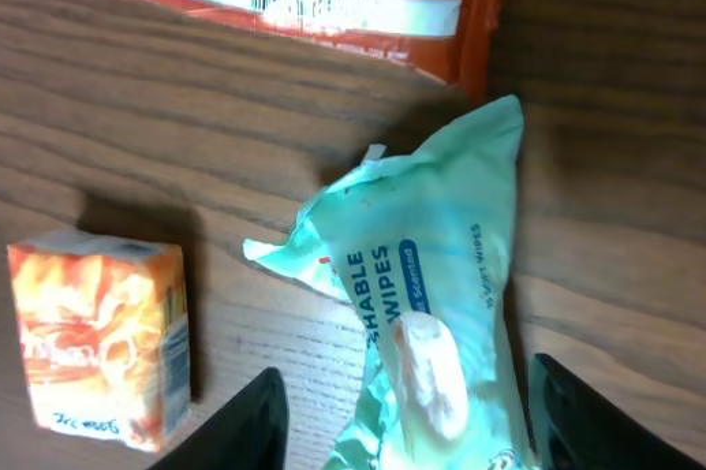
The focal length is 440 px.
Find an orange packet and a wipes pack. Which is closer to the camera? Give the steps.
Orange packet: at (97, 284), depth ~ 13.9 cm
Wipes pack: at (398, 245), depth ~ 10.3 cm
Comparison: 10.3 < 13.9
Closer: wipes pack
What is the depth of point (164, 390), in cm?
15.6
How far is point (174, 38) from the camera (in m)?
0.141
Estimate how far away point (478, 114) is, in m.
0.112
